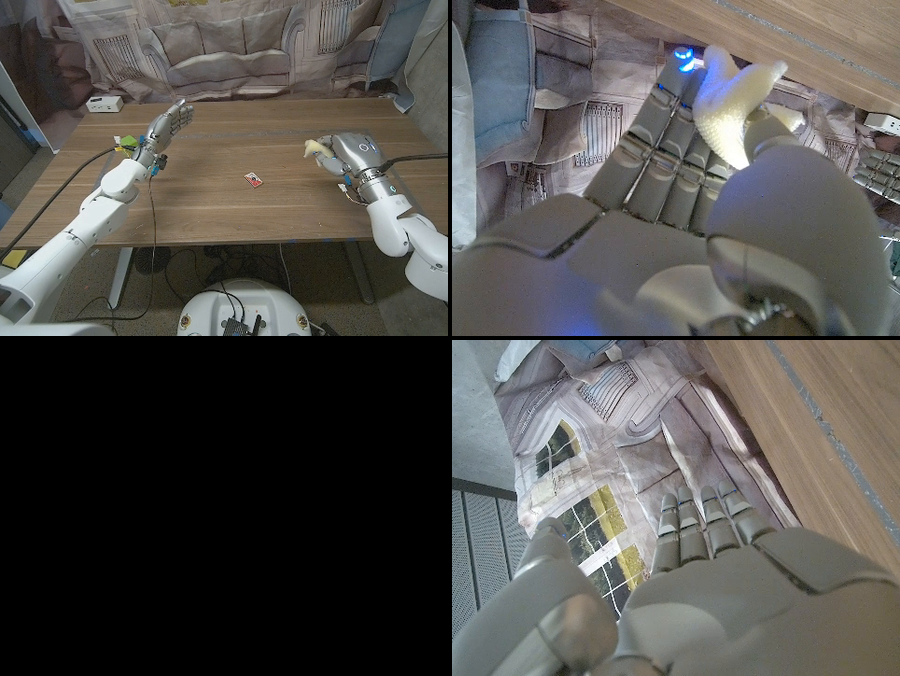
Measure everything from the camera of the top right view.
(1) What's the distance to the point at [555, 25] from the camera position (metres)?
Solution: 0.597 meters
(2) ok so the point at [834, 67] and the point at [633, 117], which one is further away from the camera in this shot
Solution: the point at [633, 117]
(3) Need depth of the point at [890, 65] from the camera. In metres, please.
Solution: 0.392 meters
